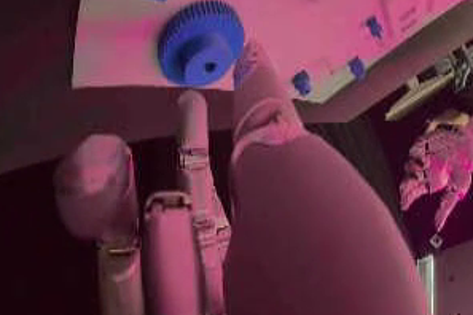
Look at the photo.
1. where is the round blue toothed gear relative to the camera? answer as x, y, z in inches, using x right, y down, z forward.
(-1.6, -2.8, 4.7)
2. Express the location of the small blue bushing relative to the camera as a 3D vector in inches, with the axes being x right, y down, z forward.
(1.8, -4.0, 9.7)
